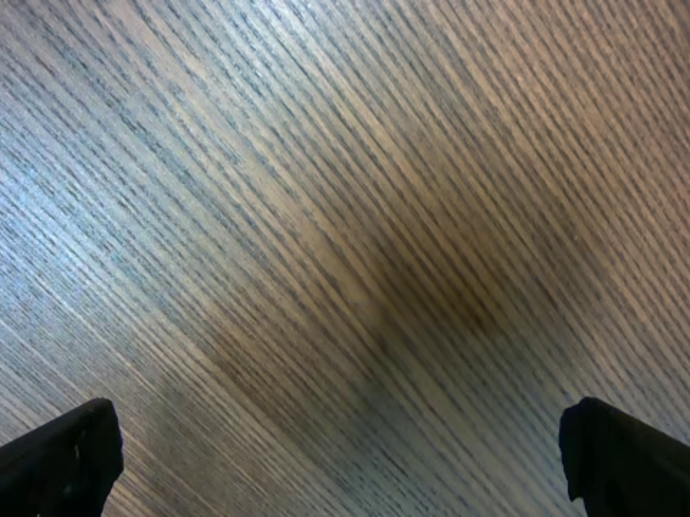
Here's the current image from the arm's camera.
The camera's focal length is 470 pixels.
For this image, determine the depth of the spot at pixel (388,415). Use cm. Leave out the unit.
12.3
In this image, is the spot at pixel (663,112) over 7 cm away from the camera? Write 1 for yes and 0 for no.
1
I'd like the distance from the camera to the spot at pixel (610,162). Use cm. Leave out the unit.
10.7
